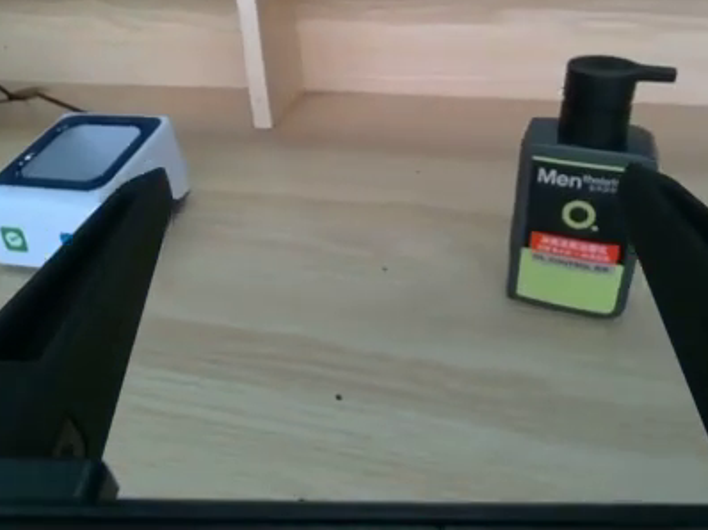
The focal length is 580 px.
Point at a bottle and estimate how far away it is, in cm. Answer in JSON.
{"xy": [568, 255], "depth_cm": 30.7}
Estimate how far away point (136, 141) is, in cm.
39.9
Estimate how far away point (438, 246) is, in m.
0.383
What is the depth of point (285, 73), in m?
0.587
